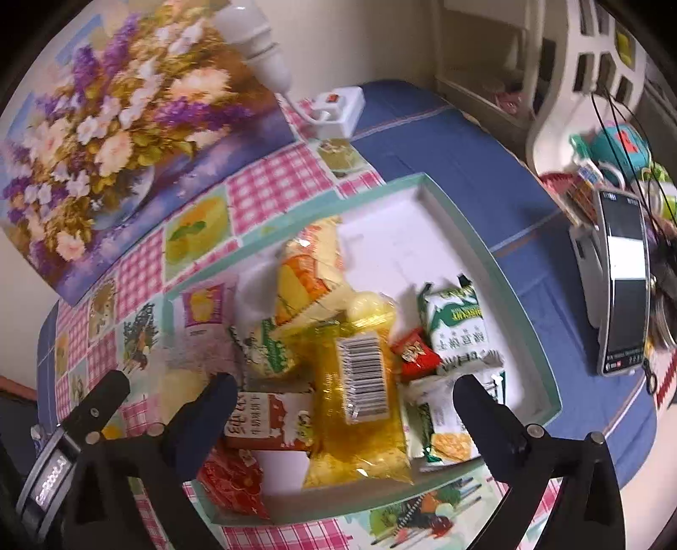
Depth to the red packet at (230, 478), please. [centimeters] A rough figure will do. 14 centimeters
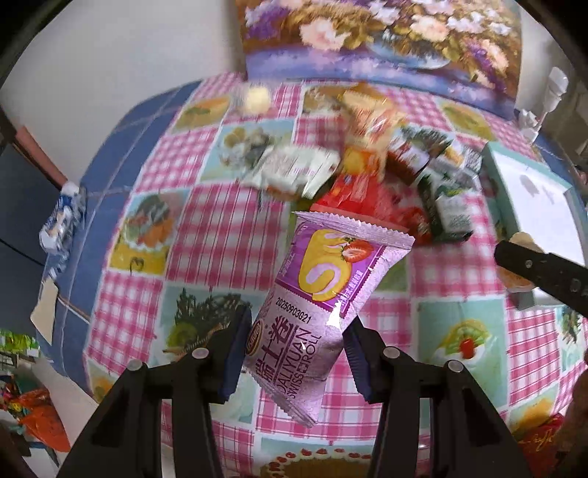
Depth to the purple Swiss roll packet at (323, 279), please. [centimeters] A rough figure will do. 9 centimeters
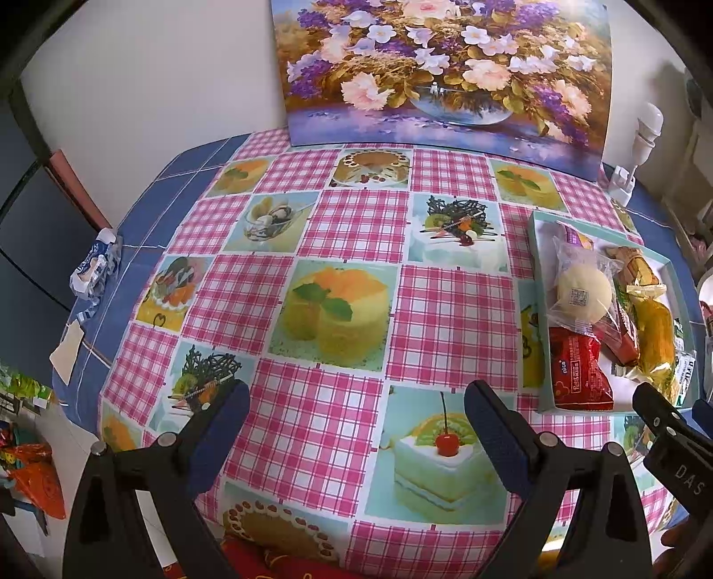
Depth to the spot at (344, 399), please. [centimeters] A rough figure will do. 23 centimeters
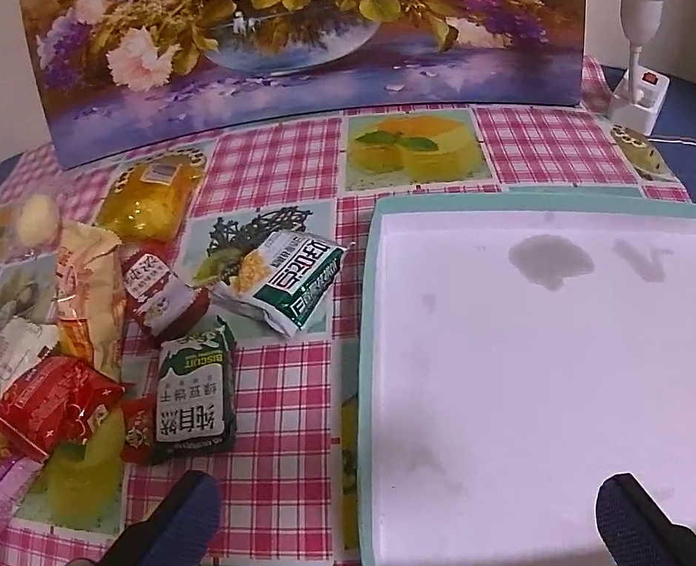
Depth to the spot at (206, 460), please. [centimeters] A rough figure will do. 23 centimeters
